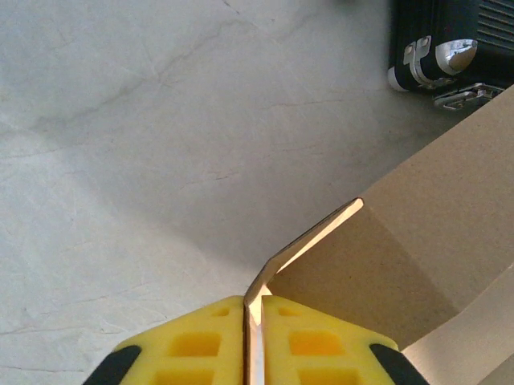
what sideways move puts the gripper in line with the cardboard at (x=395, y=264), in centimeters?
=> 3.9 right
